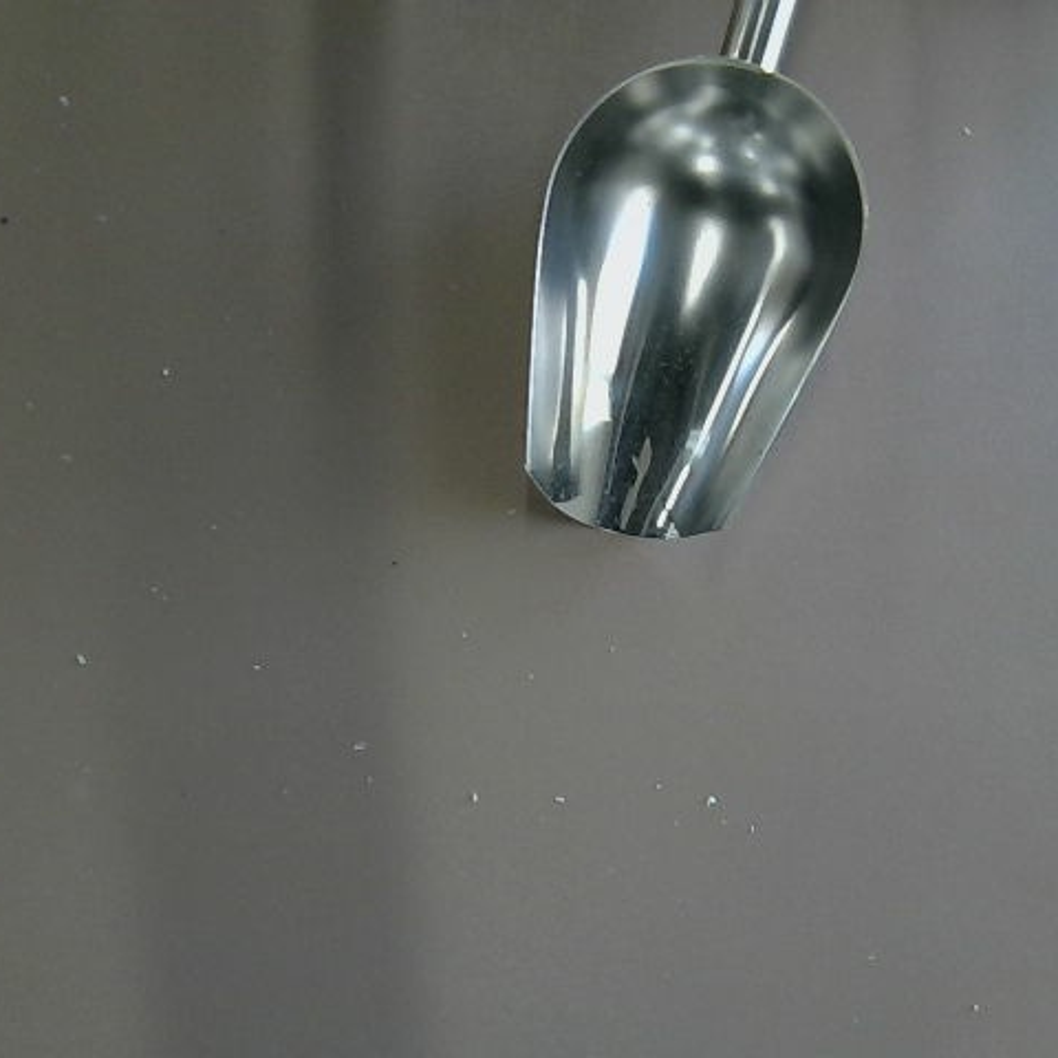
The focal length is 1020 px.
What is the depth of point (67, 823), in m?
0.338
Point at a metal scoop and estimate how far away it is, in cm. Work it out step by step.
Pixel: (686, 289)
Edge pixels: (673, 535), (717, 57)
Size in the image = √((717 - 673)² + (535 - 57)²) = 480 px
Actual size ≈ 14.4 cm
Distance = focal length · actual size / size in the image = 1020 · 14.4 / 480 = 30.6 cm
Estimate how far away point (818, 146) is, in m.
0.302
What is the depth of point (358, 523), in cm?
34.0
